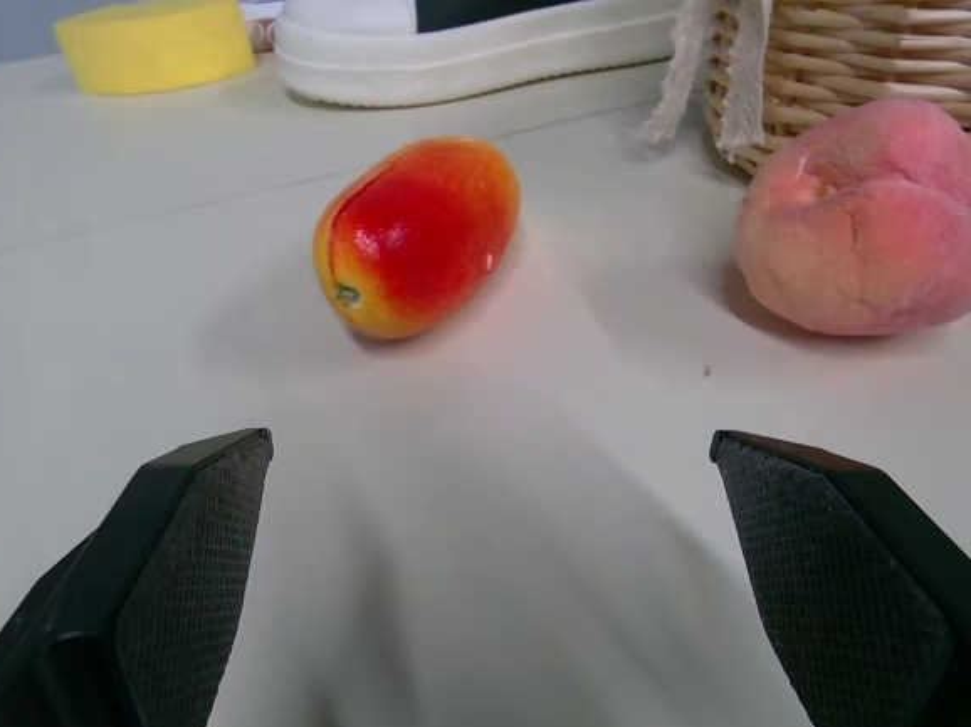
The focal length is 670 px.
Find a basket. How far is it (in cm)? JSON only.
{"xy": [839, 54], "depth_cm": 22.8}
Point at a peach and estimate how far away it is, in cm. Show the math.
Pixel: (854, 234)
Opposite edges: (853, 109), (853, 334)
Size in the image = 334 − 109 = 225 px
Physical size ≈ 6.4 cm
Distance = focal length × physical size / size in the image = 670 × 6.4 / 225 = 19.1 cm
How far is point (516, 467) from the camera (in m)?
0.180
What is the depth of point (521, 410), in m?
0.197
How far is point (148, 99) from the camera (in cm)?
49.2
